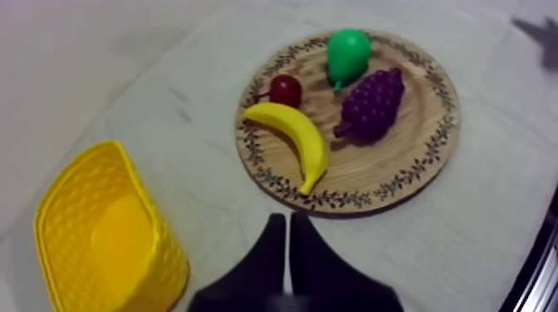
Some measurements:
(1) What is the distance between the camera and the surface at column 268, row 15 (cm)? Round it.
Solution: ~61 cm
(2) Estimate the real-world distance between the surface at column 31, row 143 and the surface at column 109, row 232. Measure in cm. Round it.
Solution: ~29 cm
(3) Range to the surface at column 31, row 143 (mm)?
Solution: ~513 mm
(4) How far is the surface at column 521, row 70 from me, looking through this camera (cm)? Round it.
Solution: ~40 cm
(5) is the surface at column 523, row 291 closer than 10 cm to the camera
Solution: No
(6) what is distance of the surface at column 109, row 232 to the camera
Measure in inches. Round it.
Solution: ~18 in
